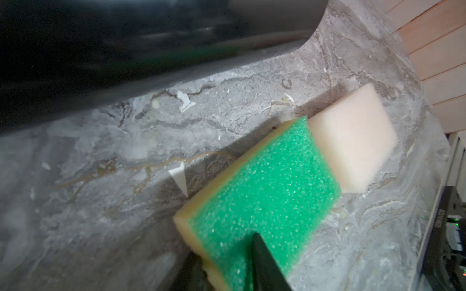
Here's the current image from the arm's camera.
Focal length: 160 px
<question>Can you tell me whether the beige sponge near <352, 141> is within 5 cm of the gripper's fingertips in a straight line? Return a boolean.</question>
<answer>false</answer>
<question>Okay, so there's the beige sponge near <352, 141>. Is the green-topped sponge near <265, 189> farther from the camera than that, or closer?</question>
<answer>closer</answer>
<question>With the gripper held still, toward which side of the image should the green-topped sponge near <265, 189> be moved to come in line with it?</question>
<answer>left</answer>
<question>Which vertical direction in image space increases the gripper's clearance from the green-topped sponge near <265, 189>?</question>
<answer>down</answer>
